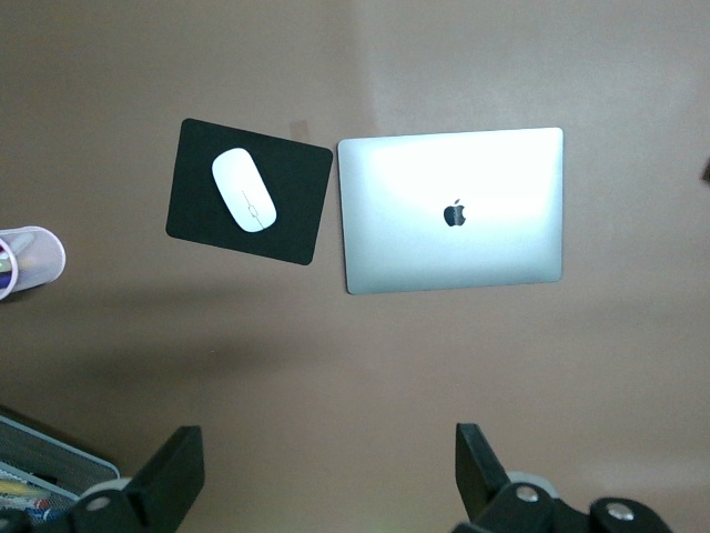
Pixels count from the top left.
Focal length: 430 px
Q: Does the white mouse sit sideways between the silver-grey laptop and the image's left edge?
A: yes
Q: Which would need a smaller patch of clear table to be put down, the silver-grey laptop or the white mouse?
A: the white mouse
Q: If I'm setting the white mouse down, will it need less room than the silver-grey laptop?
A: yes
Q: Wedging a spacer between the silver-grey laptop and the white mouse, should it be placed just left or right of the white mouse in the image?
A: right
